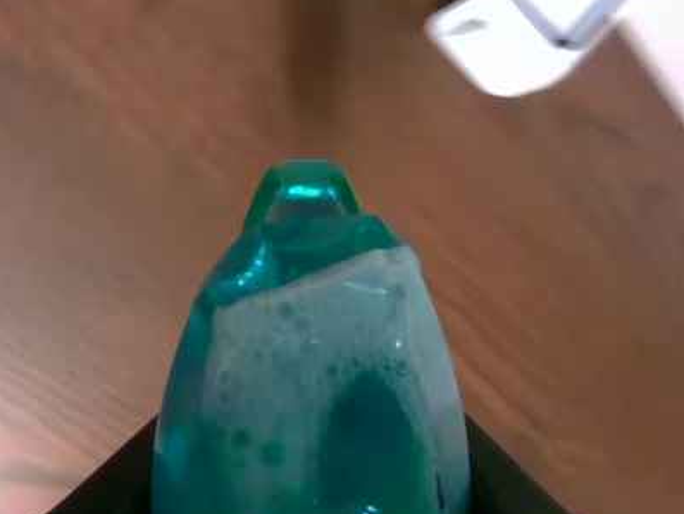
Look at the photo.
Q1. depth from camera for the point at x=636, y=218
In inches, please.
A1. roughly 21.8 inches

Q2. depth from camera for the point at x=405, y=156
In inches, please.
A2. roughly 16.6 inches

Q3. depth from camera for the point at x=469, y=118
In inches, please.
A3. roughly 17.5 inches

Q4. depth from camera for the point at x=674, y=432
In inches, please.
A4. roughly 24.9 inches

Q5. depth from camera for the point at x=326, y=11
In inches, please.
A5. roughly 14.8 inches

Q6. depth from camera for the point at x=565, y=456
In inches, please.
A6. roughly 21.8 inches

